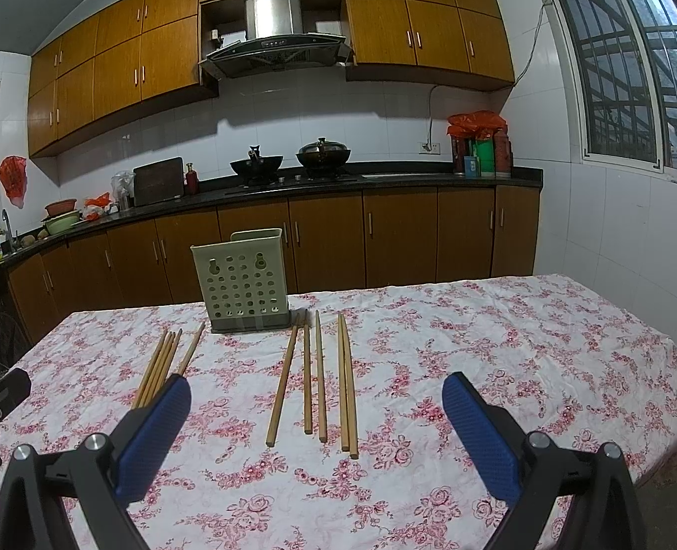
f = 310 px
<question>Which has more distance from the camera: the spot at pixel (x=469, y=480) or the spot at pixel (x=395, y=107)? Use a full sentence.</question>
<answer>Looking at the spot at pixel (x=395, y=107) and the spot at pixel (x=469, y=480), the one further back is the spot at pixel (x=395, y=107).</answer>
<question>At what distance from the camera does the spot at pixel (x=423, y=470) appear (cm)? No need to be exact. Use a full sentence.</question>
<answer>The z-distance from the camera to the spot at pixel (x=423, y=470) is 22 centimeters.</answer>
<question>Does the spot at pixel (x=181, y=516) or the spot at pixel (x=436, y=226) sit farther from the camera? Use a full sentence.</question>
<answer>Of the two, the spot at pixel (x=181, y=516) and the spot at pixel (x=436, y=226), the farther is the spot at pixel (x=436, y=226).</answer>
<question>How far are the spot at pixel (x=436, y=226) and the spot at pixel (x=395, y=107) from each other (cm)? No need to be exact. Use a full sentence.</question>
<answer>The real-world distance between the spot at pixel (x=436, y=226) and the spot at pixel (x=395, y=107) is approximately 97 centimeters.</answer>
